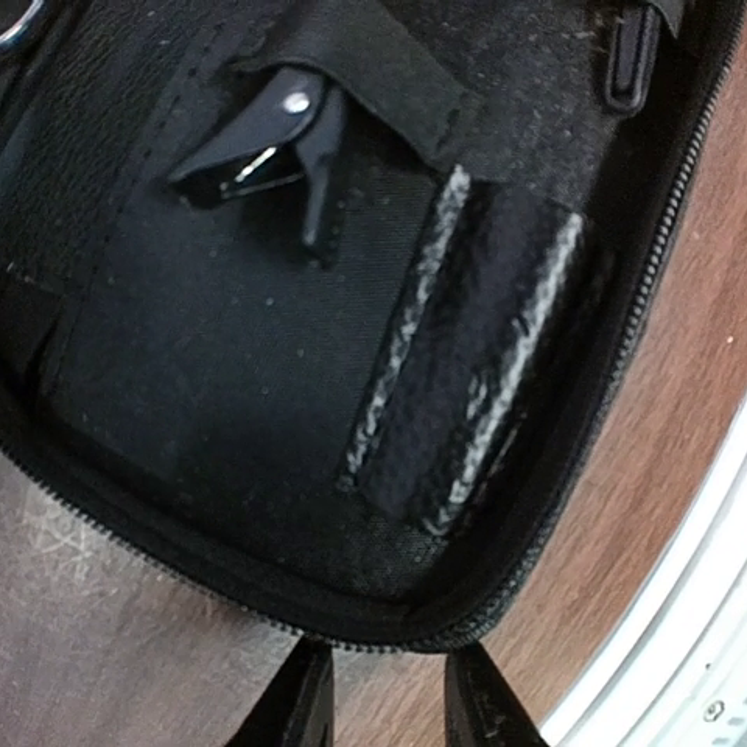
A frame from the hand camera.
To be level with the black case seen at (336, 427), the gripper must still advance 1.3 centimeters.
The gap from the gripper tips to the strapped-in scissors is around 13.7 centimeters.
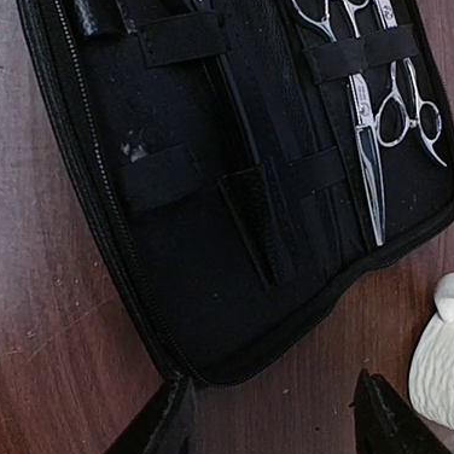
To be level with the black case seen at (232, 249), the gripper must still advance 8.1 centimeters.
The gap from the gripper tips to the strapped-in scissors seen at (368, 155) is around 13.8 centimeters.
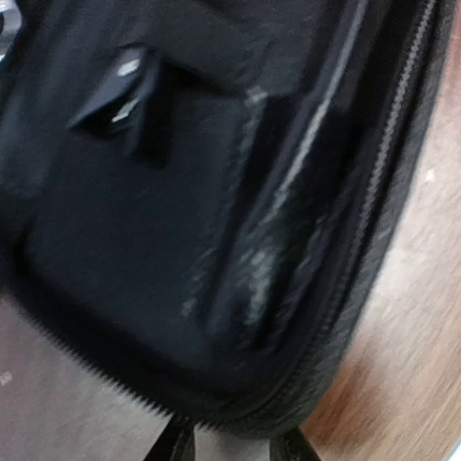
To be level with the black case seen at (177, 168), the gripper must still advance 1.8 centimeters.
